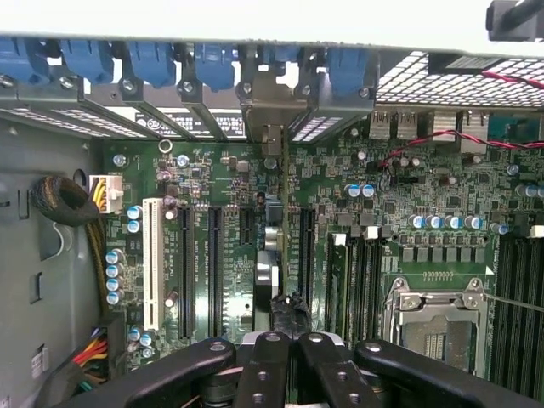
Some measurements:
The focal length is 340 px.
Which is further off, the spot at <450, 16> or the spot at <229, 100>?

the spot at <229, 100>

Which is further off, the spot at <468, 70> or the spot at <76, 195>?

the spot at <76, 195>

